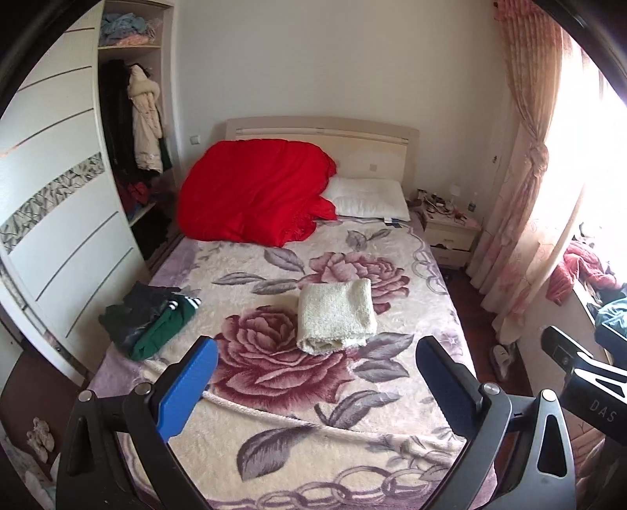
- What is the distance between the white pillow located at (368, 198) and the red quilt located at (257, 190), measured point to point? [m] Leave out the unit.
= 0.665
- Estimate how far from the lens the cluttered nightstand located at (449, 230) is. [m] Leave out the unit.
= 1.416
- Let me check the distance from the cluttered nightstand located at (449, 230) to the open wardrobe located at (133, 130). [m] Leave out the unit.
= 2.294
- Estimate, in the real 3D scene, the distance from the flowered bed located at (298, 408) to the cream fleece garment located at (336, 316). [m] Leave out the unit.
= 0.281
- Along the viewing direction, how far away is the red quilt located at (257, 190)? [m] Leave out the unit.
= 1.156
